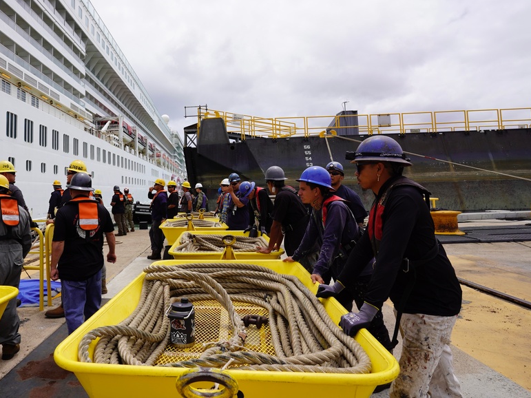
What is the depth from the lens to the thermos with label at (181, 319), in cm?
185.8
